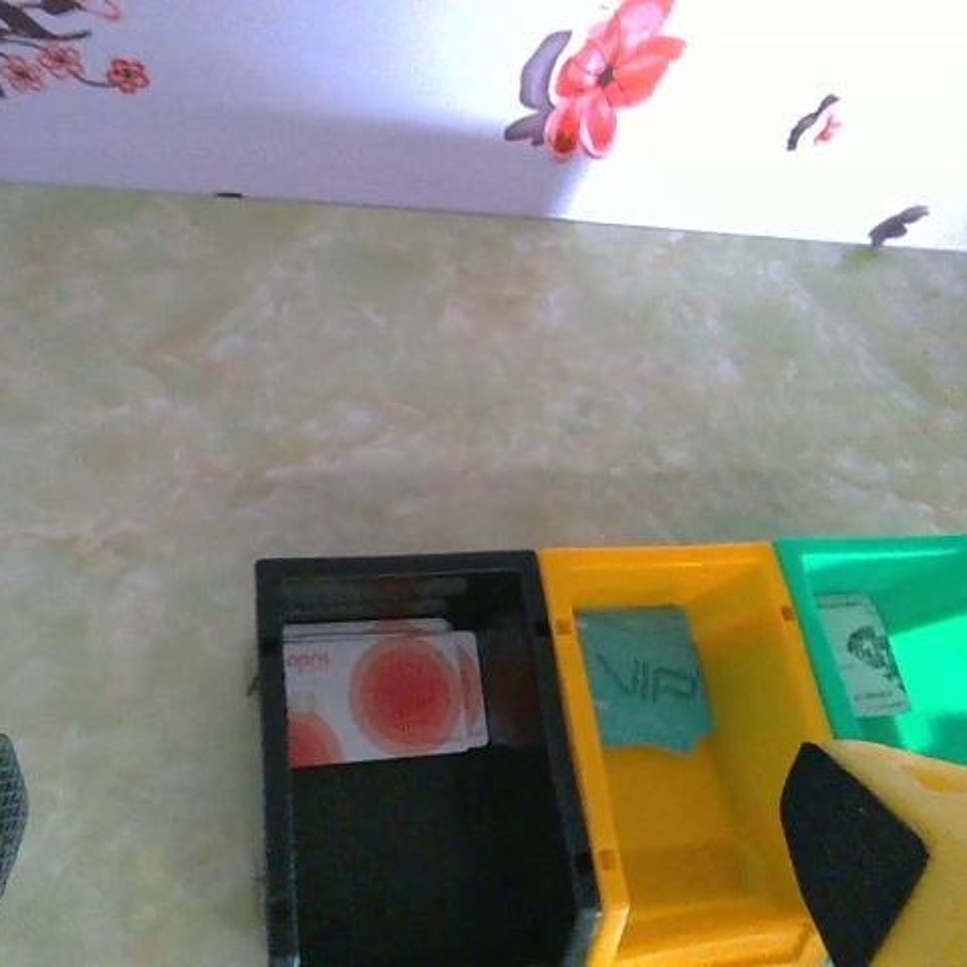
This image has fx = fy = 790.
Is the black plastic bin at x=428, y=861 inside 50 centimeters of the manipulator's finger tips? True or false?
true
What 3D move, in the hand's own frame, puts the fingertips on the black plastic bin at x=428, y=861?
right 1.0 centimeters, down 24.3 centimeters, forward 15.4 centimeters
